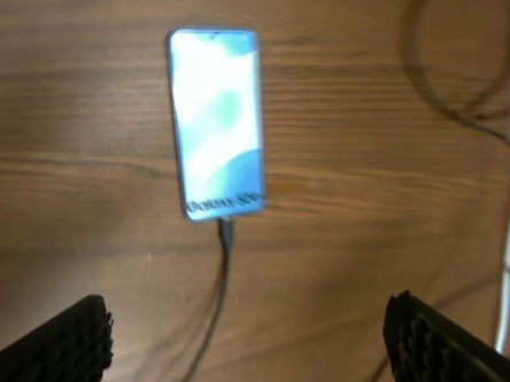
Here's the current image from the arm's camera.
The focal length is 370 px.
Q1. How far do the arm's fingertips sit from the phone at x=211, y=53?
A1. Roughly 25.2 centimetres.

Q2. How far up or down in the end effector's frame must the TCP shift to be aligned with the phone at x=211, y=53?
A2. Up: 3.4 centimetres.

